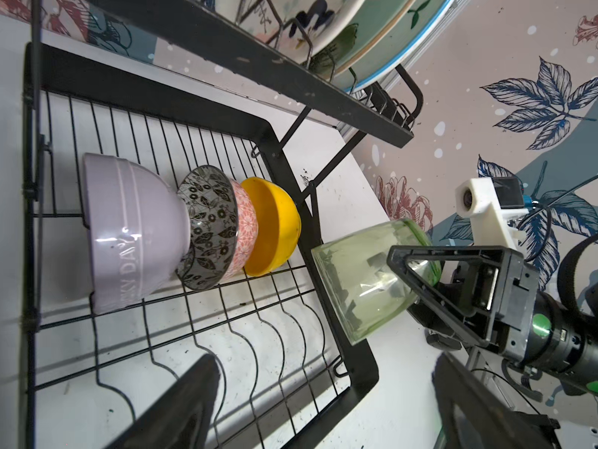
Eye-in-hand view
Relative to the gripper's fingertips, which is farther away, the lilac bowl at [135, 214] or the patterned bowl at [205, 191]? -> The patterned bowl
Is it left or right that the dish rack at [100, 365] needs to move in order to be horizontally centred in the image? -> Right
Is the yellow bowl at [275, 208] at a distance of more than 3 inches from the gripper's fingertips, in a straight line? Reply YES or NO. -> YES
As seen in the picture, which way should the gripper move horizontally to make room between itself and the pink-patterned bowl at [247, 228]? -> Right
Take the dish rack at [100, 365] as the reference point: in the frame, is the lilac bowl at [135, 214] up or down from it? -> Up
